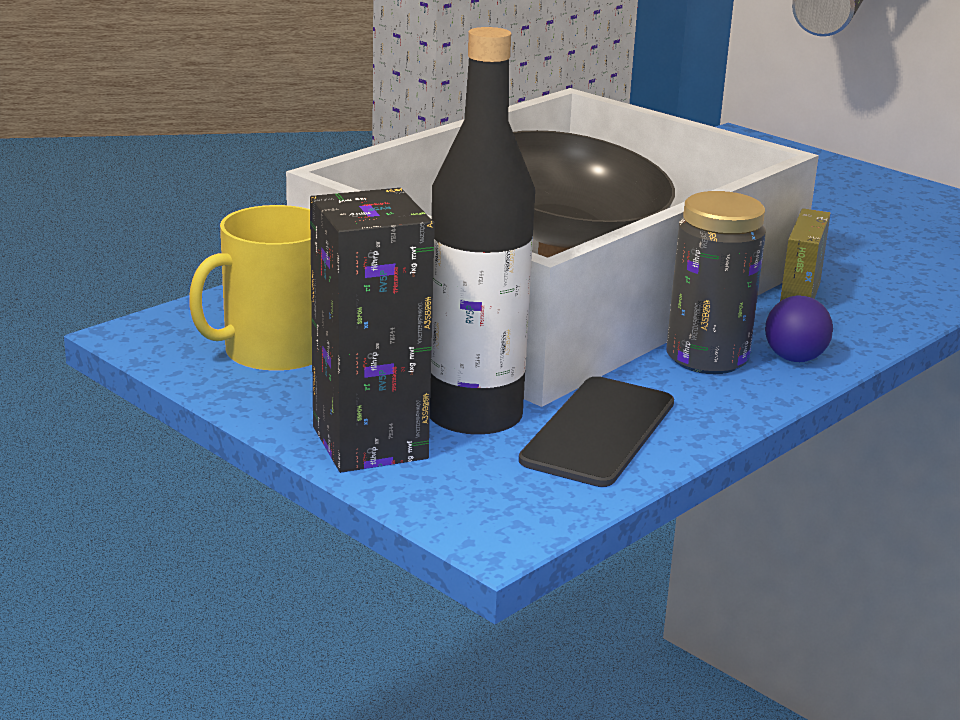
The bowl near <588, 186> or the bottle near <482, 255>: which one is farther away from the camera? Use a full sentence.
Depth comparison of the bowl near <588, 186> and the bottle near <482, 255>: the farther is the bowl.
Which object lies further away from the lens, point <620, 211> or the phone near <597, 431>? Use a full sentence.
Checking point <620, 211> against the phone near <597, 431>, the farther from the camera turns out to be point <620, 211>.
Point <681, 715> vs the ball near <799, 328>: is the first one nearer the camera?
nope
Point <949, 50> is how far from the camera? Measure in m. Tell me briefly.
Point <949, 50> has a depth from the camera of 1.67 meters.
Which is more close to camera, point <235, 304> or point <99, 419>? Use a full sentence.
Of point <235, 304> and point <99, 419>, the shallower in depth is point <235, 304>.
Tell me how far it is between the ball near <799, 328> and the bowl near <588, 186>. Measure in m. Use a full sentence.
Measured in 3D, the distance from the ball near <799, 328> to the bowl near <588, 186> is 0.30 meters.
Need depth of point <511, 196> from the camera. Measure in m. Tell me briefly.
Along the camera's viewing axis, point <511, 196> is 1.07 meters out.
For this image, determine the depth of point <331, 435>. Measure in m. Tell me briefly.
The range from the camera to point <331, 435> is 1.10 meters.
